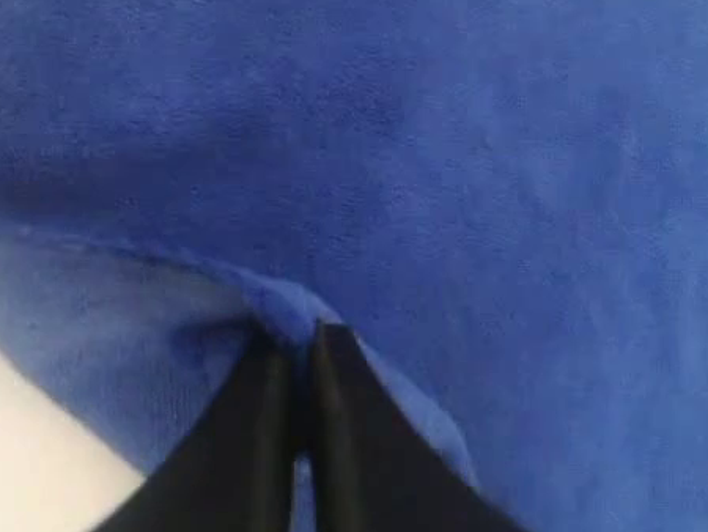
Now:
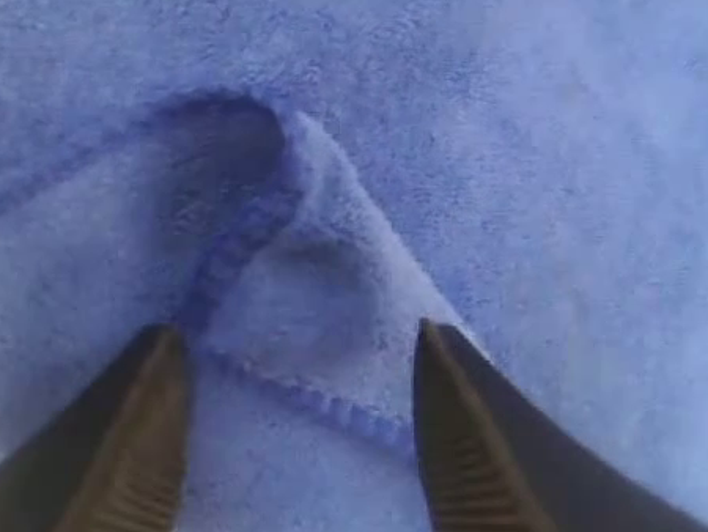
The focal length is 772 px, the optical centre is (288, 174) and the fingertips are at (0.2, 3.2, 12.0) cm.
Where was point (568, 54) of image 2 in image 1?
[477, 116]
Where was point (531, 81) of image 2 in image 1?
[444, 133]
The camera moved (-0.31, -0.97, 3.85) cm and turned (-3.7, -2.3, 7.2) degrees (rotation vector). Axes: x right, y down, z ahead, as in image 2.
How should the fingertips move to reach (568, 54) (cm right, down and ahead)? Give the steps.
Match in image 1: (477, 116)
Lens distortion: small
Corrected for the turn = (477, 116) rotated by (3.7, 2.3, -7.2) degrees = (500, 39)
Shift in x = 500 − 568 = -68 px
Pixels from centre = 500 − 288 = 212 px
Depth = (focal length × move right − pixels from centre × move ahead) / shift = (772 × (-0.31) − 212 × 3.85) / (-68) = (-239.32 − 816.2) / (-68) = -1055.52 / (-68) = 15.5 cm
Right of the camera = (x − centre x) × depth / focal length = (568 − 288) × 15.5 / 772 = 5.6 cm
Down from the camera = (y − centre y) × depth / focal length = (54 − 174) × 15.5 / 772 = -2.4 cm
Offset = (right, down, depth) − fingertips = (5.6, -2.4, 15.5) − (0.2, 3.2, 12.0) = (5.4, -5.6, 3.5) cm
Is that point where the fingertips would close? no
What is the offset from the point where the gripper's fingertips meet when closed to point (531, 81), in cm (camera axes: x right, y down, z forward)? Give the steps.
Match in image 1: (444, 133)
Lens distortion: small
Corrected for the turn = (444, 133) rotated by (3.7, 2.3, -7.2) degrees = (468, 61)
Shift in x = 468 − 531 = -63 px
Pixels from centre = 468 − 288 = 180 px
Depth = (focal length × move right − pixels from centre × move ahead) / shift = (772 × (-0.31) − 180 × 3.85) / (-63) = (-239.32 − 693) / (-63) = -932.32 / (-63) = 14.8 cm
Right of the camera = (x − centre x) × depth / focal length = (531 − 288) × 14.8 / 772 = 4.7 cm
Down from the camera = (y − centre y) × depth / focal length = (81 − 174) × 14.8 / 772 = -1.8 cm
Offset = (right, down, depth) − fingertips = (4.7, -1.8, 14.8) − (0.2, 3.2, 12.0) = (4.5, -5.0, 2.8) cm
Is that point where the fingertips would close? no
